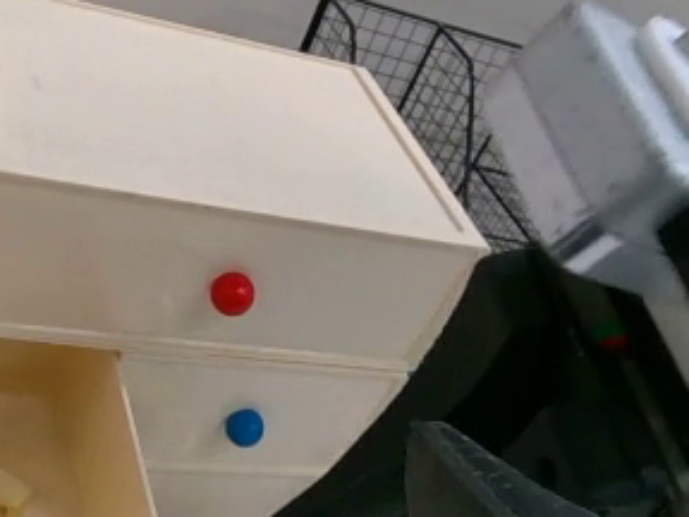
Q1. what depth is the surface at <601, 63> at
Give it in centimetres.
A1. Around 15.1 cm

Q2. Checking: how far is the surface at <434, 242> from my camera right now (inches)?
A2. Around 16.7 in

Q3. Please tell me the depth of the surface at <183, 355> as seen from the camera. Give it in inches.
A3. Around 16.3 in

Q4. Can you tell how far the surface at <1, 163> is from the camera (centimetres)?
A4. Around 33.2 cm

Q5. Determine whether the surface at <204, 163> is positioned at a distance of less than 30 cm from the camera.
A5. No

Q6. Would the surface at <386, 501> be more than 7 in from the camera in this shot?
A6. Yes

